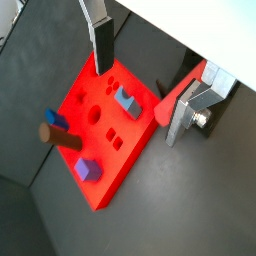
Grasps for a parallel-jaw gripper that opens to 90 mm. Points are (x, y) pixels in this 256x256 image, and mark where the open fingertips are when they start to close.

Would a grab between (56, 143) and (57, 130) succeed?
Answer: No

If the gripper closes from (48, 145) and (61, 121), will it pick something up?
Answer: Yes

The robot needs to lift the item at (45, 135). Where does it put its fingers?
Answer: [[51, 121], [62, 151]]

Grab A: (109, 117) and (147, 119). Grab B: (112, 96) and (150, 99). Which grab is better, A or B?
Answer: B

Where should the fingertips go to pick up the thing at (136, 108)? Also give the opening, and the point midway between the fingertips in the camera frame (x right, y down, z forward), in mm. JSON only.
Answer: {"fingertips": [[122, 115], [135, 95]], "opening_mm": 41, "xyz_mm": [8, -37, 330]}

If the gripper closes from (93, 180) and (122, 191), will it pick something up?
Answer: No

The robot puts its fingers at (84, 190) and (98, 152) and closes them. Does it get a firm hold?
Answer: Yes

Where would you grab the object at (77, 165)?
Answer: [[83, 153], [99, 187]]

